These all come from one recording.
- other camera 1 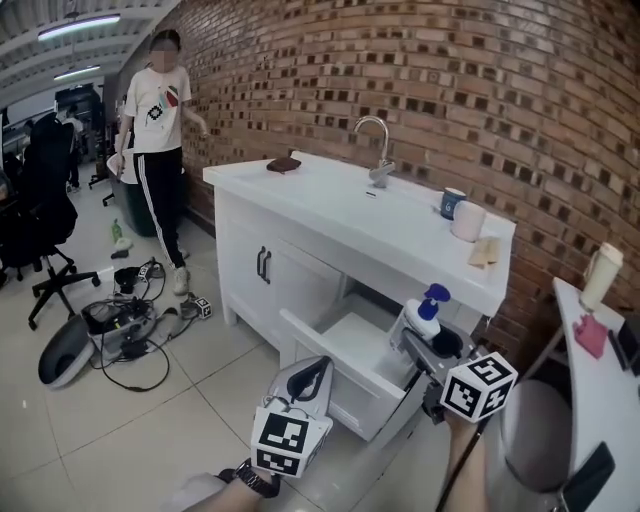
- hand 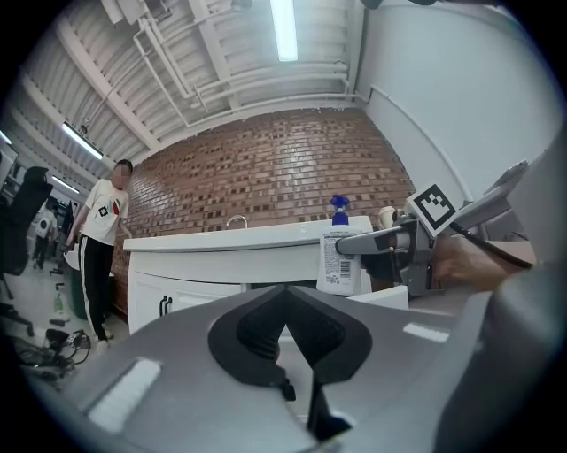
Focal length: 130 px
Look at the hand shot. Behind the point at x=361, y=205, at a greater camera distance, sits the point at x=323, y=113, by 0.40 m.
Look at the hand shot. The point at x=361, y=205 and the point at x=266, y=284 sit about 0.79 m from each other.
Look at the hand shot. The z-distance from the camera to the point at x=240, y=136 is 1.22 m.
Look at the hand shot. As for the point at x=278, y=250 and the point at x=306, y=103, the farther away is the point at x=306, y=103.
